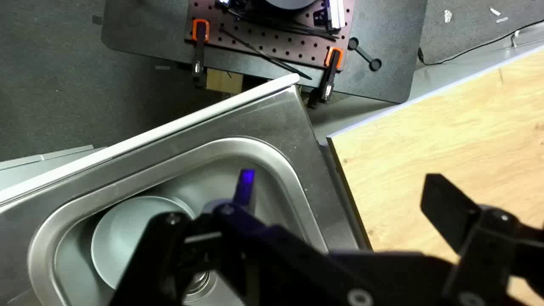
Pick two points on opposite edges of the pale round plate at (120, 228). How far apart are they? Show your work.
Actual size ≈ 16.1 cm
Opposite edges: (94, 265), (168, 199)
Apparent size = √((168 - 94)² + (265 - 199)²) = 99 px
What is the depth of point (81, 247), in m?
0.506
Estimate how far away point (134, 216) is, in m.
0.569
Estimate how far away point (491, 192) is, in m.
0.510
